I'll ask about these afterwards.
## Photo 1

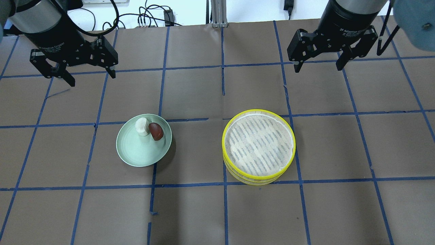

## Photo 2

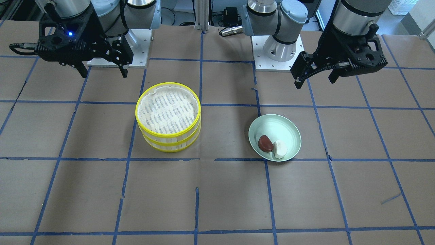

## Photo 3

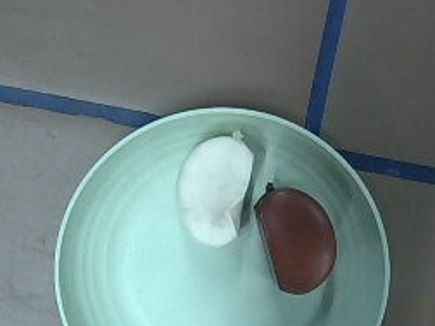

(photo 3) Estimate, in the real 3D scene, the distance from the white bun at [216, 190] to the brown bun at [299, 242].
approximately 56 mm
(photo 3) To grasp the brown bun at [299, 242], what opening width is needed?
approximately 40 mm
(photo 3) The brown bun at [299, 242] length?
approximately 61 mm
